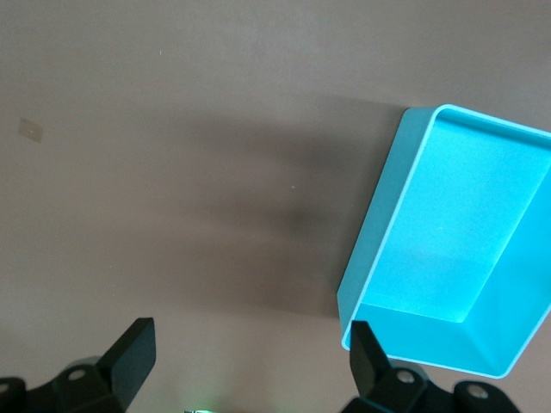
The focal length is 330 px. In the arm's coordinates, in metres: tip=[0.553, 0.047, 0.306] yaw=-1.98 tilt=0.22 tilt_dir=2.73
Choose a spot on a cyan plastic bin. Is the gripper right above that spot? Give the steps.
Cyan plastic bin: at (448, 271)
Going straight down, the gripper lands at: (267, 177)
Error right in the picture: about 0.276 m
Error up in the picture: about -0.152 m
Picture right, in the arm's axes = (cos(yaw), sin(yaw)) = (cos(-1.98), sin(-1.98)) = (-0.398, -0.917)
Picture up, in the arm's axes = (-sin(yaw), cos(yaw)) = (0.917, -0.398)
Move = error right * picture right + error up * picture up = 0.276 * (-0.398, -0.917) + (-0.152) * (0.917, -0.398) = (-0.249, -0.193) m
Goal = tip + move = (0.553, 0.047) + (-0.249, -0.193) = (0.304, -0.146) m
Length of the move = sqrt((-0.249)^2 + (-0.193)^2) = 0.315 m
Lined up (within 0.02 m)? 0.315 >= 0.02, so no
